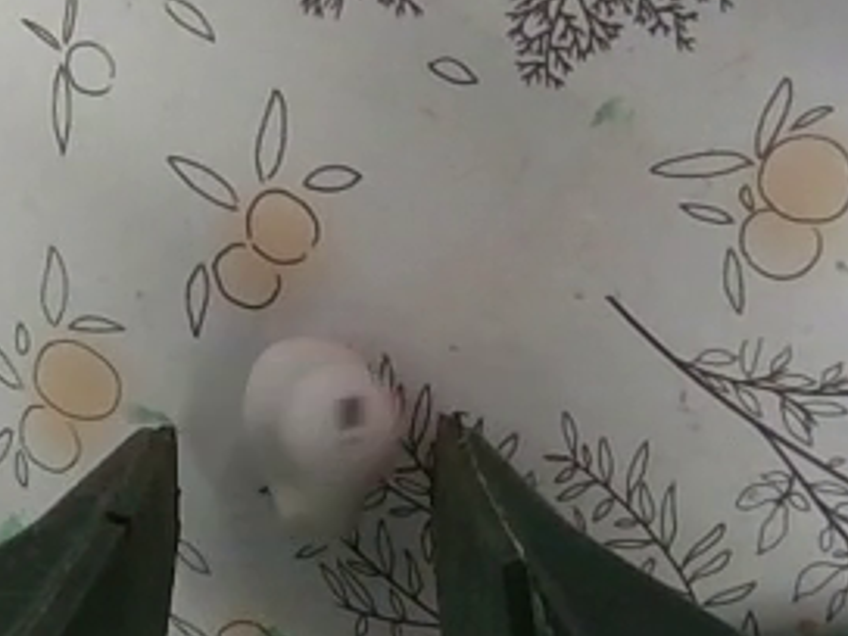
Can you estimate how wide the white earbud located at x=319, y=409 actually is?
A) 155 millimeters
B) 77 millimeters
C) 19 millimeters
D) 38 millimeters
C
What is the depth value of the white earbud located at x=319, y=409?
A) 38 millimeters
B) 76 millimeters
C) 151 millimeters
C
